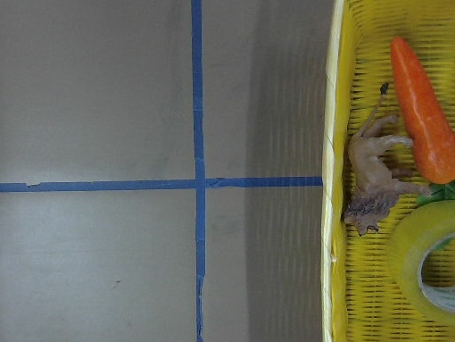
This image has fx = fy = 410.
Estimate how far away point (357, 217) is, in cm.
39.7
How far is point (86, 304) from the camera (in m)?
0.48
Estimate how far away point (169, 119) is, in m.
0.43
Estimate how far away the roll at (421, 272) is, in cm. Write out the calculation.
Physical size ≈ 10.2 cm
Edges: (421, 206), (421, 312)
Size in the image = 312 - 206 = 106 px
Depth = focal length * physical size / size in the image = 410 * 10.2 / 106 = 39.5 cm
